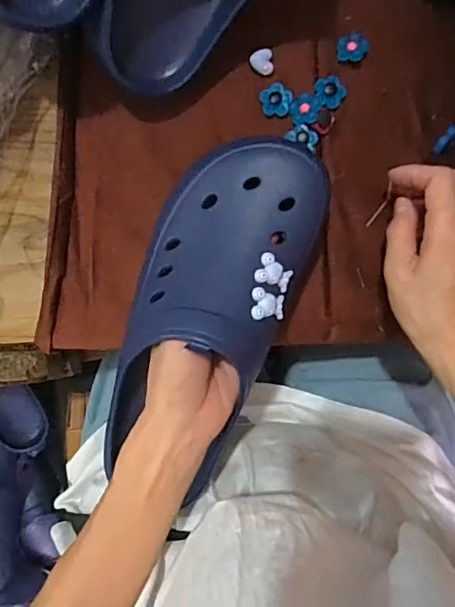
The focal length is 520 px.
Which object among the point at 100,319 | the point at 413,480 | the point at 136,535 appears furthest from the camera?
the point at 413,480

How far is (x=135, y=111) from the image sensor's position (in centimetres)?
42.8

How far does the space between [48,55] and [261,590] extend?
407mm

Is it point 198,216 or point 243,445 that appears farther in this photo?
point 243,445

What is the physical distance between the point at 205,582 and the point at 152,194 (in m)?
0.288

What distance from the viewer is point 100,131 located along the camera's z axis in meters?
0.422

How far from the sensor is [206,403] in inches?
13.26

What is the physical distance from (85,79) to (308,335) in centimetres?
27.3

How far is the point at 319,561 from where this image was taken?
1.011ft

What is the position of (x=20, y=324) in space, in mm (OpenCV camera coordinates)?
(-165, 17, 414)

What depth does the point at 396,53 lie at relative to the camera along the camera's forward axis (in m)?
0.435

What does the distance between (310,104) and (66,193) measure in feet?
0.675

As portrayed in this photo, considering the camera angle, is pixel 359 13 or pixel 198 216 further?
pixel 359 13

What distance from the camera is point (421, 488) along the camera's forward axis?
0.501 metres

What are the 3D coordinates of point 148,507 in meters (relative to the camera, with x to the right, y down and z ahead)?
(-0.051, 0.132, 0.334)

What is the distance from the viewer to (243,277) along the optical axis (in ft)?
1.109

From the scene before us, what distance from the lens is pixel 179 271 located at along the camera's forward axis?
352 millimetres

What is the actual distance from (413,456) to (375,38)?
1.242ft

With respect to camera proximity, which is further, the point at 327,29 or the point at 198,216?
the point at 327,29

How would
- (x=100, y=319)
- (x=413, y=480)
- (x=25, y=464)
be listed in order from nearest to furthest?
(x=100, y=319), (x=413, y=480), (x=25, y=464)

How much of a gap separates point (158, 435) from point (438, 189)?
0.246m

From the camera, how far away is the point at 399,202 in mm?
390

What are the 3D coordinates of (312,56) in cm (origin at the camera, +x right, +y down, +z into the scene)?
(6.8, -19.9, 42.7)
